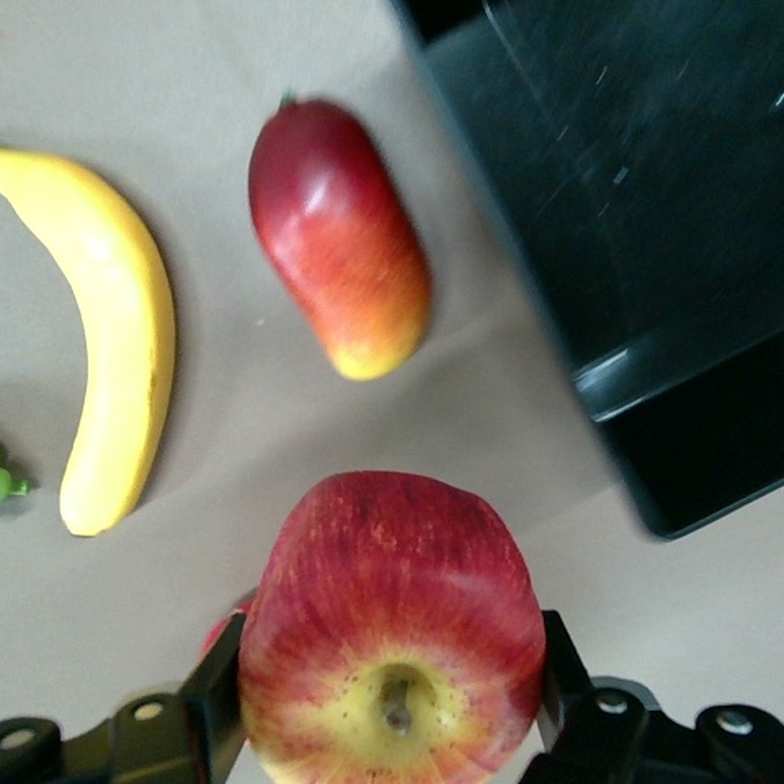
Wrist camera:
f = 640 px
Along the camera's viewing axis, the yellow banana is 28.5 cm out.
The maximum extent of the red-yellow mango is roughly 11.5 cm.
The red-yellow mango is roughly 5.9 cm across.
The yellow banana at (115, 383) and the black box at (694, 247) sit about 28.9 cm from each other.
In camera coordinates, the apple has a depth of 11.9 cm.
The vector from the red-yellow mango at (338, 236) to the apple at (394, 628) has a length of 17.2 cm.
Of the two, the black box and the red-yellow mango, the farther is the black box.
